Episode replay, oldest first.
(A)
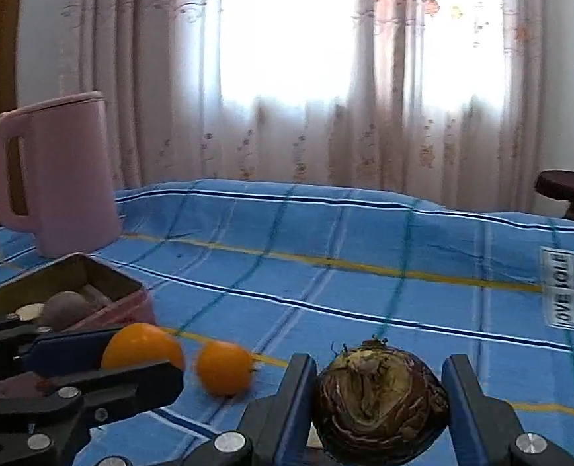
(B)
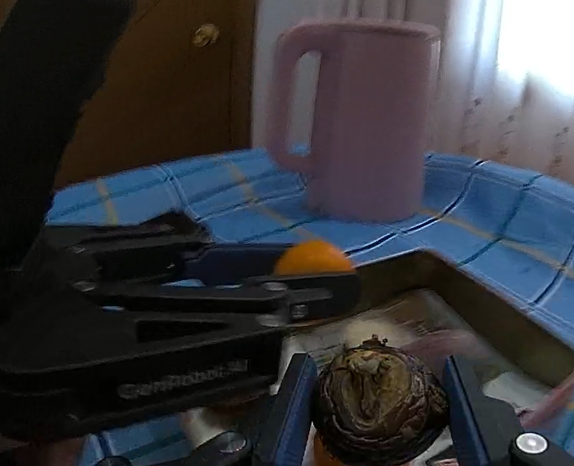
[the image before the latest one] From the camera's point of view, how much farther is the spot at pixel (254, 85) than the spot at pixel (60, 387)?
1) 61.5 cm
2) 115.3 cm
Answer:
2
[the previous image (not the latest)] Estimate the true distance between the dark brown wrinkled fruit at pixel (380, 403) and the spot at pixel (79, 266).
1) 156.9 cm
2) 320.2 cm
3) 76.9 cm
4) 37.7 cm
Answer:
4
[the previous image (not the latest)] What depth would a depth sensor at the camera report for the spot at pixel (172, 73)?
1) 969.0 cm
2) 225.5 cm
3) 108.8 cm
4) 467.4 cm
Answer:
3
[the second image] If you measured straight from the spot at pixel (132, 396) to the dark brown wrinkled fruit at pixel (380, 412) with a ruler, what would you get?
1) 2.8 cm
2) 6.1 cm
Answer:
2
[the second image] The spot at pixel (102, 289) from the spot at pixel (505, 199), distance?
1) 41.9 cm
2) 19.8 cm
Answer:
1
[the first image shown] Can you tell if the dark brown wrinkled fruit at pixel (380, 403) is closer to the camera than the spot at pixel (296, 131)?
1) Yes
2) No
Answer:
1
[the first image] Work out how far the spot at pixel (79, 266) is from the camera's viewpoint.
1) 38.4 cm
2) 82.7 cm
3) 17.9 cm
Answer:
1
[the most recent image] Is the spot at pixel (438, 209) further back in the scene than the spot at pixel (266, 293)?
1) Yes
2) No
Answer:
1
